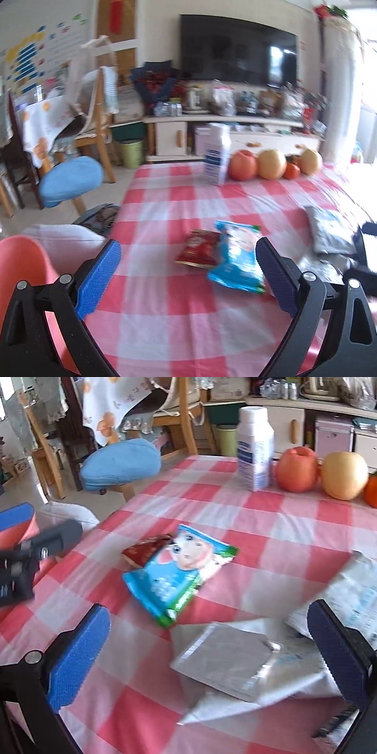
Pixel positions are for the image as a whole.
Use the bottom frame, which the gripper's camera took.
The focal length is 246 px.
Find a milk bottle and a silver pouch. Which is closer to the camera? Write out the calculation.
Milk bottle: at (254, 450), depth ≈ 35.6 cm
Silver pouch: at (224, 658), depth ≈ 15.7 cm
Compare the depths: 15.7 < 35.6
Closer: silver pouch
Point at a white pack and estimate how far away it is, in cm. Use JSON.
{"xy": [364, 591], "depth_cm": 19.3}
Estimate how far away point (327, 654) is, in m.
0.082
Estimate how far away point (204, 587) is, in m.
0.256
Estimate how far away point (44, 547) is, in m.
0.129
